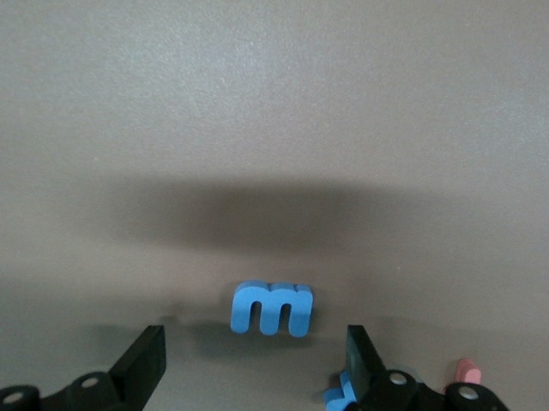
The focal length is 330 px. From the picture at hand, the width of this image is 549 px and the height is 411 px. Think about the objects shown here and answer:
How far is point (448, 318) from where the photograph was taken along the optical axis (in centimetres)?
16.8

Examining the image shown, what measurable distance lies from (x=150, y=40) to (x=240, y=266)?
103 mm

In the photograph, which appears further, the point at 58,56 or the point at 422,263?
the point at 422,263

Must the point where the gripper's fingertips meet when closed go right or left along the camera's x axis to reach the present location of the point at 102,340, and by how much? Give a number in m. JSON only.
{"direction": "left", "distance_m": 0.073}

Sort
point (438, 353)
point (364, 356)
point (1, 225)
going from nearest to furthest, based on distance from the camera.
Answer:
point (364, 356) → point (1, 225) → point (438, 353)

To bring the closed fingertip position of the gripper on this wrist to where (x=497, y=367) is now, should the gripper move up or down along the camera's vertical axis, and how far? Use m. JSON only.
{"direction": "down", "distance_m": 0.023}

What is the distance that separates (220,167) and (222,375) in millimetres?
104

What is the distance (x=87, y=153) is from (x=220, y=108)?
2.34 inches

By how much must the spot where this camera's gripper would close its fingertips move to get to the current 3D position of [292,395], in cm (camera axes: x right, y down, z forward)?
(1.9, 3.4, 0.7)

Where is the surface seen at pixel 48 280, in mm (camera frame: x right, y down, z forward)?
(-104, 32, 149)

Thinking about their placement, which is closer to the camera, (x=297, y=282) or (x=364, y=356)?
(x=364, y=356)

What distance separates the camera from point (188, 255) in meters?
0.152

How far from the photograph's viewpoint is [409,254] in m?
0.159

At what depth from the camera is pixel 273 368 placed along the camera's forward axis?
0.167 m

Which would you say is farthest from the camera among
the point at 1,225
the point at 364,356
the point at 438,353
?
the point at 438,353

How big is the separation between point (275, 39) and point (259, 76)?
0.016 metres

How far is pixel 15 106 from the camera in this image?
0.440 feet

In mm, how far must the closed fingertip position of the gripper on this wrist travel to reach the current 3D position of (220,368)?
25

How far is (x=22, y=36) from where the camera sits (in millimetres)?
129

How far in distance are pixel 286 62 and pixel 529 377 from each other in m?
0.207

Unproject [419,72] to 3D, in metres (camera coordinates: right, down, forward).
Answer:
(0.061, -0.059, 0.142)

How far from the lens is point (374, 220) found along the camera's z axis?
0.507 ft

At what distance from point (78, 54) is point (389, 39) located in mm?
127

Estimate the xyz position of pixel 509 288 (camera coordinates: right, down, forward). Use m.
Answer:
(0.118, 0.040, 0.167)

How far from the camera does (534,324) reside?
173 mm

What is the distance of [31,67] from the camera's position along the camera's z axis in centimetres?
13.2
